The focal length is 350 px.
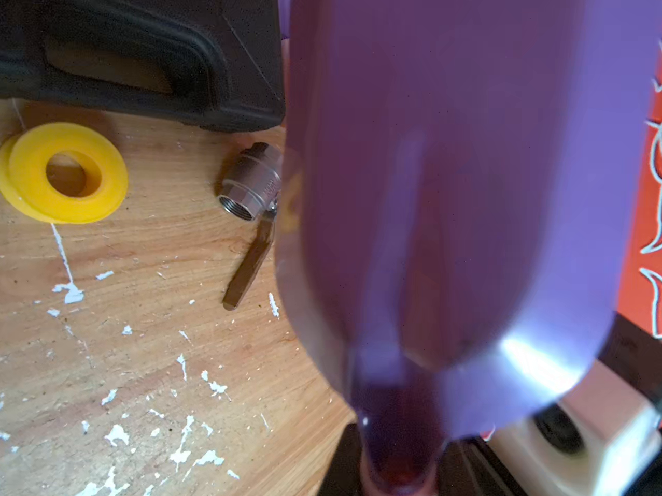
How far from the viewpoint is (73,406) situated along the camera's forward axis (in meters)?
0.277

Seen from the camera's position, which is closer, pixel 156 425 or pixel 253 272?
pixel 156 425

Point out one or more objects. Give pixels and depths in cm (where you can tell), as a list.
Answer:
- purple blade (457, 157)
- black tool case (80, 23): 22.5 cm
- yellow ring (59, 183)
- metal valve (252, 185): 33.0 cm

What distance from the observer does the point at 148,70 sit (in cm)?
29.4

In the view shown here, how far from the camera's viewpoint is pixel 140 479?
31.0cm

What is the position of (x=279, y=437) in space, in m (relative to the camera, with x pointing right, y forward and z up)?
(-0.054, 0.418, -0.202)

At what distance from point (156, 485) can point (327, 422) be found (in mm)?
214

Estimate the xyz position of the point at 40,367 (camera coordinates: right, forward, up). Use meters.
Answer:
(-0.181, 0.263, -0.071)

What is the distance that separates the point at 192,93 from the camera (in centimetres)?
28.1

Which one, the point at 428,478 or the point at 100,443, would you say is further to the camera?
the point at 100,443

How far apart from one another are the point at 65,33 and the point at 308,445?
0.434m

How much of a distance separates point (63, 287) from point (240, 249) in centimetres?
13.6

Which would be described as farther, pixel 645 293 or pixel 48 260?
pixel 645 293

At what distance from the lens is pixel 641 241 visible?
506 mm

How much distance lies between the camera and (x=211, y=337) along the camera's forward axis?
35.0cm

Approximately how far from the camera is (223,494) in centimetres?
36.7

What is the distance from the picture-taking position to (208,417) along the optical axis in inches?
13.85
